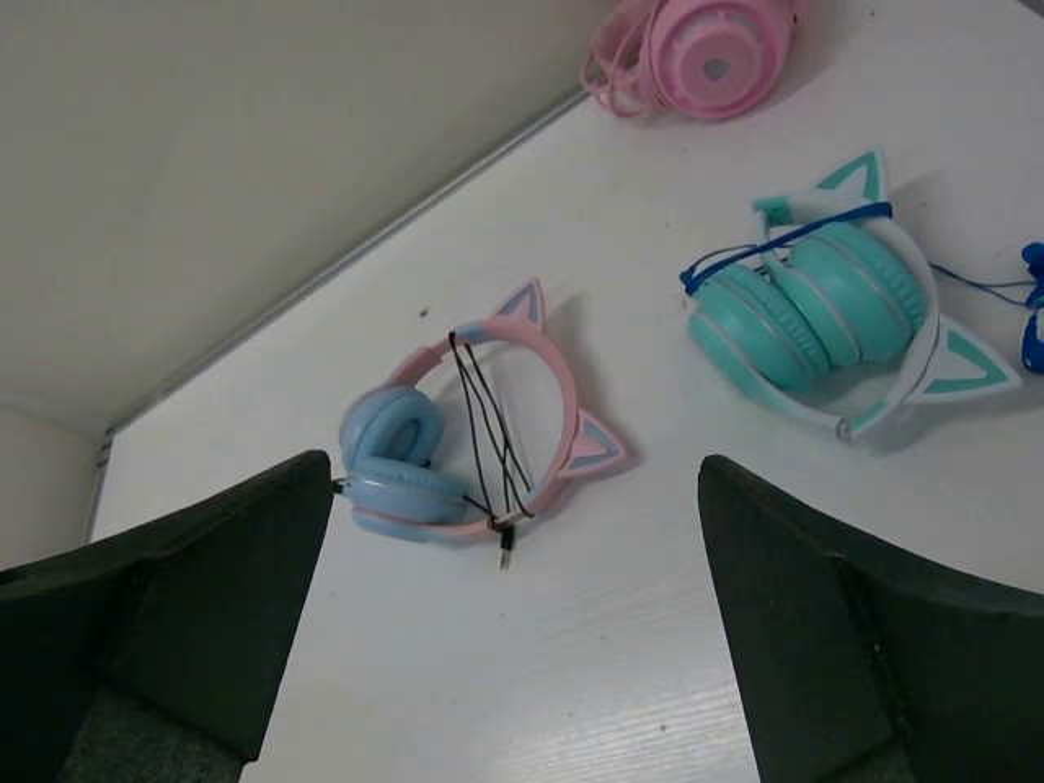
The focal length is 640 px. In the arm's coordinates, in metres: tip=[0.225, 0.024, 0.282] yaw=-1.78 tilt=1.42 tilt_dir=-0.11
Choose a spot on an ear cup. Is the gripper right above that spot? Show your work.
Ear cup: pixel (752, 314)
Spot straight below the gripper: (803, 631)
Gap right in the image ≈ 0.021 m, after correcting for the viewing angle (in raw pixels, the point is left of the landing spot)
Gap up in the image ≈ 0.157 m
Image right, in the arm's axes = (cos(yaw), sin(yaw)) = (cos(-1.78), sin(-1.78)) = (-0.208, -0.978)
Image up, in the arm's axes = (-sin(yaw), cos(yaw)) = (0.978, -0.208)
Move = gap right × image right + gap up × image up = 0.021 × (-0.208, -0.978) + 0.157 × (0.978, -0.208) = (0.149, -0.053) m
New position = tip + move = (0.225, 0.024) + (0.149, -0.053) = (0.374, -0.029) m
Length of the move = √(0.149² + (-0.053)²) = 0.158 m
Lined up (within 0.02 m)? 0.158 ≥ 0.02, so no
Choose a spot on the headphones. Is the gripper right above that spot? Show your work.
Headphones: pixel (702, 57)
Spot straight below the gripper: (803, 631)
Gap right in the image ≈ 0.021 m, after correcting for the viewing angle (in raw pixels, the point is left of the landing spot)
Gap up in the image ≈ 0.398 m
Image right, in the arm's axes = (cos(yaw), sin(yaw)) = (cos(-1.78), sin(-1.78)) = (-0.208, -0.978)
Image up, in the arm's axes = (-sin(yaw), cos(yaw)) = (0.978, -0.208)
Move = gap right × image right + gap up × image up = 0.021 × (-0.208, -0.978) + 0.398 × (0.978, -0.208) = (0.385, -0.103) m
New position = tip + move = (0.225, 0.024) + (0.385, -0.103) = (0.610, -0.079) m
Length of the move = √(0.385² + (-0.103)²) = 0.399 m
Lined up (within 0.02 m)? 0.399 ≥ 0.02, so no
